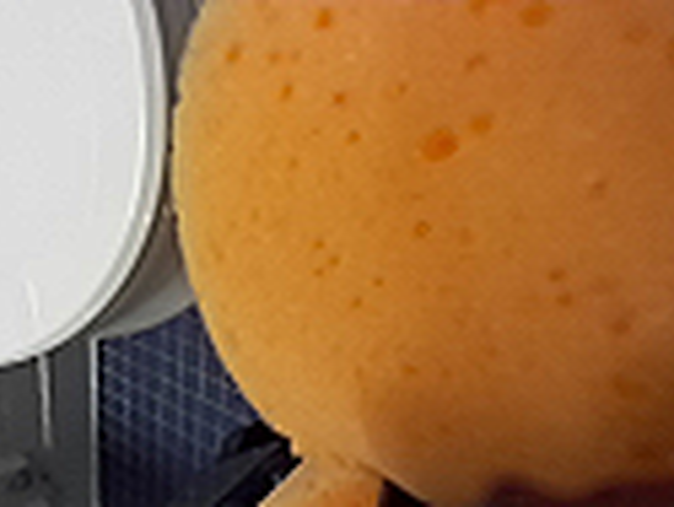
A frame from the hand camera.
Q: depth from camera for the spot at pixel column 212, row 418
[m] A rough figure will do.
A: 0.93 meters
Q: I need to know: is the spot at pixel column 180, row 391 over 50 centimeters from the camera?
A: Yes
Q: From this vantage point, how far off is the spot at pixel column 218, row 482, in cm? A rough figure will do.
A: 56 centimeters
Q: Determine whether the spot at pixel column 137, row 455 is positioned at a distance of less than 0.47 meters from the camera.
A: No
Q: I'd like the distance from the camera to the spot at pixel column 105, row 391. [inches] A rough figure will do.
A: 43 inches
